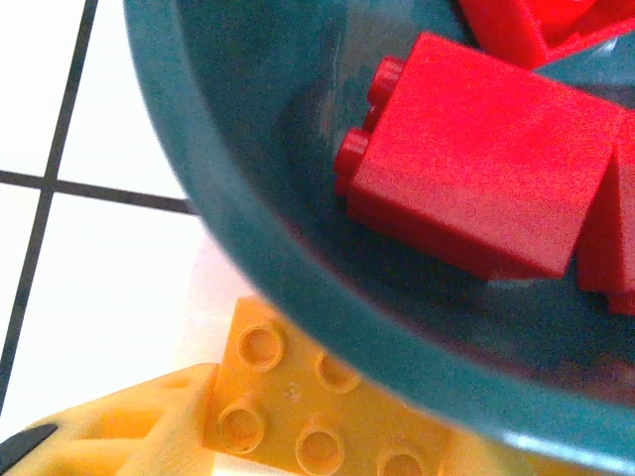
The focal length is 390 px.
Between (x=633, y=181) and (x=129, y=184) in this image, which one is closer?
(x=633, y=181)

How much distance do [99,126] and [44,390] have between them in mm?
73

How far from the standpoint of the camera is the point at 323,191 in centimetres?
9.3

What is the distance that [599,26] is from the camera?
0.079 metres

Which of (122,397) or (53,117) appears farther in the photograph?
(53,117)

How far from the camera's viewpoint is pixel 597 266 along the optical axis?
3.35 inches

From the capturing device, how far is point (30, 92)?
0.111 meters

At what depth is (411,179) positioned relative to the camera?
67mm

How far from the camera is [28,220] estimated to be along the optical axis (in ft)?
0.352

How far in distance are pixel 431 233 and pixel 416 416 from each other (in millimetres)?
36

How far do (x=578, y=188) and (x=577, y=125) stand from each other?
0.037ft

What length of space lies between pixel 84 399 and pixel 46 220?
0.049 metres

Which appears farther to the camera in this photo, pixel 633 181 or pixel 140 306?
pixel 140 306

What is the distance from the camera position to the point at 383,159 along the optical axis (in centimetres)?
6.8

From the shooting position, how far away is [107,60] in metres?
0.110

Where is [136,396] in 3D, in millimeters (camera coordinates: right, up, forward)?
(-34, -29, 74)

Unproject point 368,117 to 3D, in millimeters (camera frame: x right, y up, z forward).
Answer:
(11, 25, 81)
